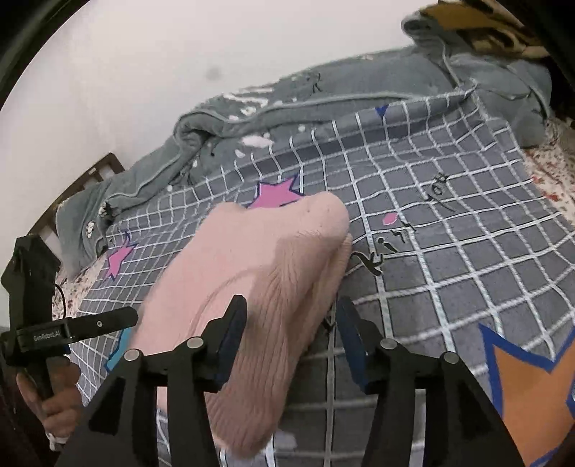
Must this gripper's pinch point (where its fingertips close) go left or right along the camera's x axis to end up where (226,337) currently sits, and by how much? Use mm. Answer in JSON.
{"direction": "left", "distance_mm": 28}

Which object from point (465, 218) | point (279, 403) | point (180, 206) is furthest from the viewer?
point (180, 206)

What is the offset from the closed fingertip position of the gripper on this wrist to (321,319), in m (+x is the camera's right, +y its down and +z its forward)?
(0.020, 0.018, 0.023)

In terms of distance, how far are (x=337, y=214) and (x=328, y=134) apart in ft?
0.760

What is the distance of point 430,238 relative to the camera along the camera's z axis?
185mm

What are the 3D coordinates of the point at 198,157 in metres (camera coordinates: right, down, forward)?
(-0.224, -0.208, 0.468)

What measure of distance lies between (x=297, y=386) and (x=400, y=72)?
51.6 cm

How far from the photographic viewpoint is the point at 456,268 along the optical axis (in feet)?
0.487

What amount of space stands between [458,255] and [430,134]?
27.9 centimetres

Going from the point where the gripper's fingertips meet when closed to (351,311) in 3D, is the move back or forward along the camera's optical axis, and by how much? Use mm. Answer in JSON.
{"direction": "back", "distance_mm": 30}

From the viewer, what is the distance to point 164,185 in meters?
0.514

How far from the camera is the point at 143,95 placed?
669 mm

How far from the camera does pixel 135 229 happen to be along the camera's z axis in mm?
509

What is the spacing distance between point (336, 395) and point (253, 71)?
88.4cm

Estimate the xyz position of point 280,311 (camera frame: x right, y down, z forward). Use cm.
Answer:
(-0.7, 4.0, 12.8)

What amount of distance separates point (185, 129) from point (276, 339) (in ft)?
1.728

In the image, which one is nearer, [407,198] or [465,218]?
[465,218]

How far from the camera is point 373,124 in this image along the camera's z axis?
31.2 cm

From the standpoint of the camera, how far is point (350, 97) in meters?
0.331

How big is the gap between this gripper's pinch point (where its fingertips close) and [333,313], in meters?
0.052

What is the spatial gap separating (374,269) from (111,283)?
1.791ft

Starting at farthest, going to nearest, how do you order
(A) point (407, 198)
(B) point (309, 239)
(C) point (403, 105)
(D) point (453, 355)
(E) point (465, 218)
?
(C) point (403, 105)
(A) point (407, 198)
(E) point (465, 218)
(B) point (309, 239)
(D) point (453, 355)

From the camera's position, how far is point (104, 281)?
423mm

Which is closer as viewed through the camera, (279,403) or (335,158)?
(279,403)

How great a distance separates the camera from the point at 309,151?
37.7cm

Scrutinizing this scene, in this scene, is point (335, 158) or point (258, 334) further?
point (335, 158)

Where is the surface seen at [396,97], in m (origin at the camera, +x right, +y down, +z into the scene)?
(0.184, -0.259, 0.294)
